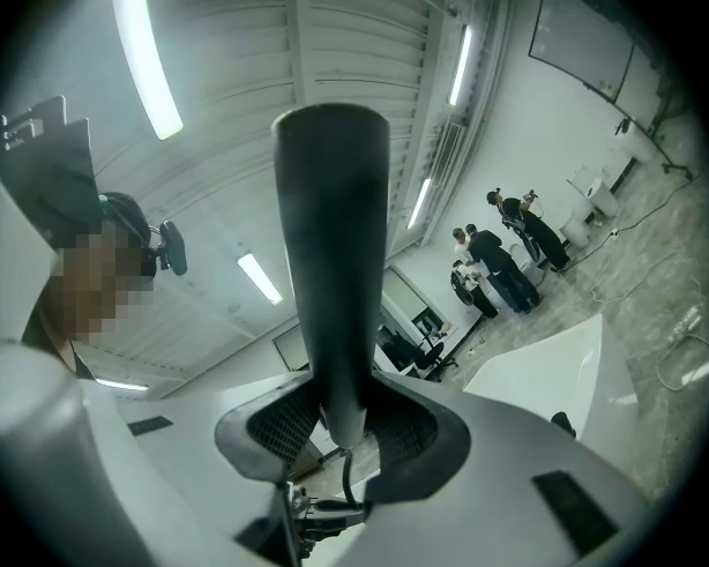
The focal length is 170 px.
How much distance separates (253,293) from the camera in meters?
2.424

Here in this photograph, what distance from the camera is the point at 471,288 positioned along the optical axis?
315.6 centimetres

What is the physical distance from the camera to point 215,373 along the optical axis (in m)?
2.692

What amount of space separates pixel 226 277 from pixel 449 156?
3988 millimetres

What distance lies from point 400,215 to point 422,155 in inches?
43.88

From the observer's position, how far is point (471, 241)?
224.3 centimetres

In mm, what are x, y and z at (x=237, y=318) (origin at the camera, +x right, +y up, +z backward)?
(-1930, -570, -2513)

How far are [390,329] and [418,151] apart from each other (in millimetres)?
3286

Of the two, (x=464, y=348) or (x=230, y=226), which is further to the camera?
(x=464, y=348)

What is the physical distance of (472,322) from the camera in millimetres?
3519

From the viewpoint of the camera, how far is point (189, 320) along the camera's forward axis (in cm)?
186.4

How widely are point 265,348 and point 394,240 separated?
138.14 inches

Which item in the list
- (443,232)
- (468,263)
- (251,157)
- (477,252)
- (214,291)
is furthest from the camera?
(443,232)

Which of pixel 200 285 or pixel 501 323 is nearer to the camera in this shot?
pixel 200 285

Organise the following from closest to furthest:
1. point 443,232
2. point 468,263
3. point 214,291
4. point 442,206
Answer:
point 214,291, point 468,263, point 442,206, point 443,232

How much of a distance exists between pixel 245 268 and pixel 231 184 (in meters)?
0.847

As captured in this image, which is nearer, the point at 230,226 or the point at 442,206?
the point at 230,226

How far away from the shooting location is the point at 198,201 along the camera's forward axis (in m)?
1.126

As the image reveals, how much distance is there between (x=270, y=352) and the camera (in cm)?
309.5

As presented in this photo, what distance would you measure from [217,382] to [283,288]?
7.966ft

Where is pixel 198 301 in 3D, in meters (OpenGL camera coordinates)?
(-1.845, -0.214, -1.626)

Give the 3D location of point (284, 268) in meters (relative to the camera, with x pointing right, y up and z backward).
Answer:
(-1.049, 0.228, -2.504)

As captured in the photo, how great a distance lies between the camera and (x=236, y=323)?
2.408m
